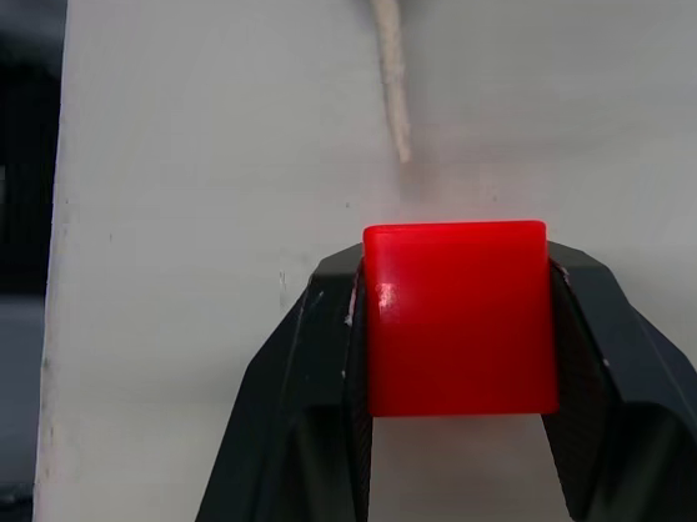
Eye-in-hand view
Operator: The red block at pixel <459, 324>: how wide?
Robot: 0.028 m
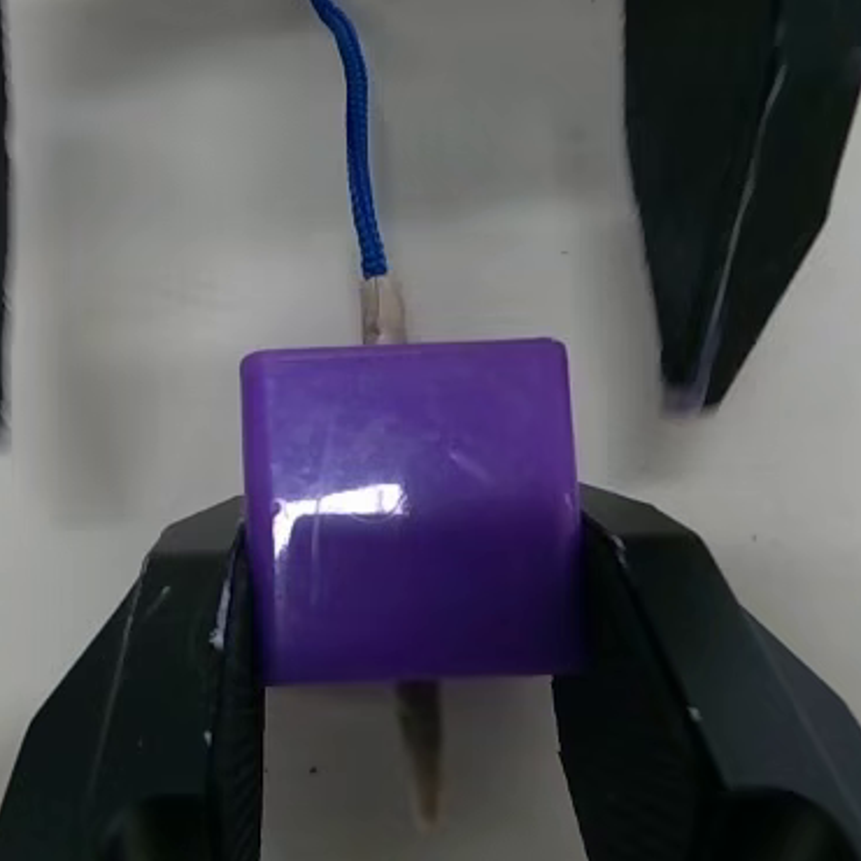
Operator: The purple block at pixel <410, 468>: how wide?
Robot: 0.029 m
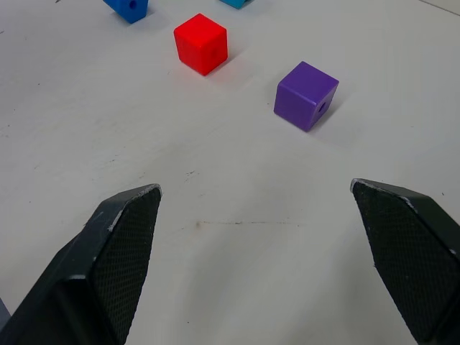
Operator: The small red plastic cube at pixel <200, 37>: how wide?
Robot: 0.042 m
